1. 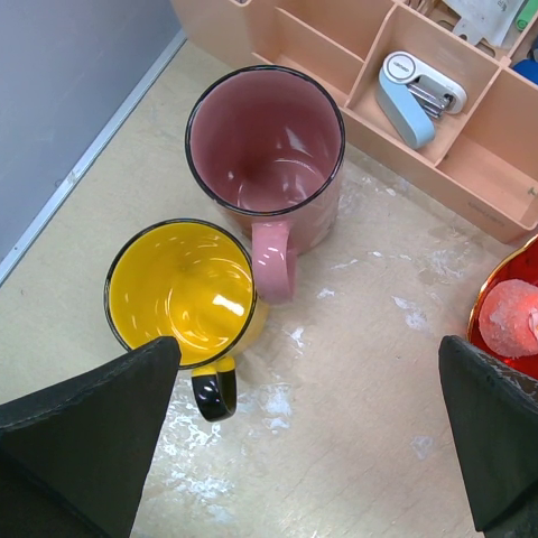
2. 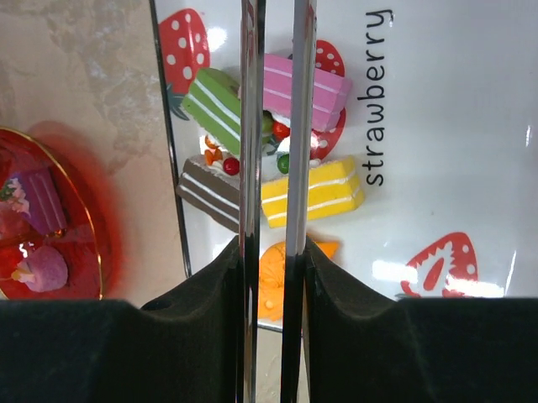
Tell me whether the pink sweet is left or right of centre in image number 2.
left
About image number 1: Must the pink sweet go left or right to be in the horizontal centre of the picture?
left
